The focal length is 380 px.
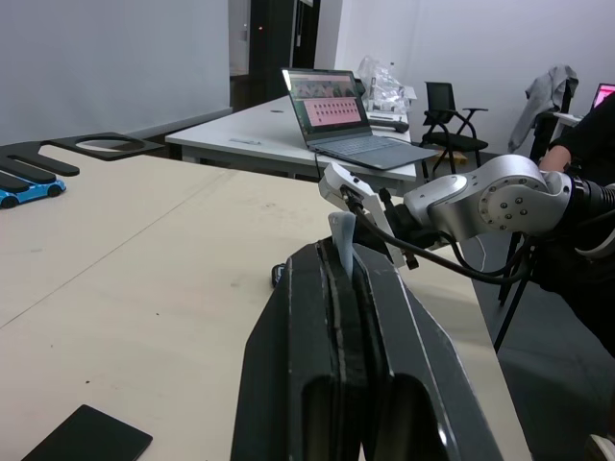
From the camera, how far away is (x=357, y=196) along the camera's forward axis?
1.139 ft

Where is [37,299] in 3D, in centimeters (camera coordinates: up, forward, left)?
(-6.2, 33.6, 23.6)

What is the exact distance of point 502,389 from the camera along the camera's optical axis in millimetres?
288

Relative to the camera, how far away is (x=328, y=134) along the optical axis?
3.559ft

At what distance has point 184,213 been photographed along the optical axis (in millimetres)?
528

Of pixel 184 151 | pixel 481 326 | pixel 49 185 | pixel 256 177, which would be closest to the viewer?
pixel 481 326

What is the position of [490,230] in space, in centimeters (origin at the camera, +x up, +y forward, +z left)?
(0.1, 33.4, -17.6)

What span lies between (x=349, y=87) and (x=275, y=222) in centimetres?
86.1

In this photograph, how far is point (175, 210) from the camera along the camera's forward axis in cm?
53.6

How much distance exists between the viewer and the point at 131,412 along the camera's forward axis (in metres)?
0.24

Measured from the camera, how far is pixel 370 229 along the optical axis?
0.34 metres

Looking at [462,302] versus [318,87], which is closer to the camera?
[462,302]

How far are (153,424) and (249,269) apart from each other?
7.66 inches

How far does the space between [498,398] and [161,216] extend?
0.44m

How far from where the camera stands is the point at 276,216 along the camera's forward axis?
548 millimetres

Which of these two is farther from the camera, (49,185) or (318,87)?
(318,87)

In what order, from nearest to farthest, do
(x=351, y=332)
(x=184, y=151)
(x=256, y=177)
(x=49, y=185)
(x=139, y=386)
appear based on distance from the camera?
(x=351, y=332)
(x=139, y=386)
(x=49, y=185)
(x=256, y=177)
(x=184, y=151)

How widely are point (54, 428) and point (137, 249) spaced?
229 mm

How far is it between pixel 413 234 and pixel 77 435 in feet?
0.99

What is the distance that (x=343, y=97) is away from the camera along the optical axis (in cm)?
119.2

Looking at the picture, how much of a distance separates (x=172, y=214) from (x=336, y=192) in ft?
0.90

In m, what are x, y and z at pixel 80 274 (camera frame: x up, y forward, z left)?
(-0.044, 0.378, 0.222)
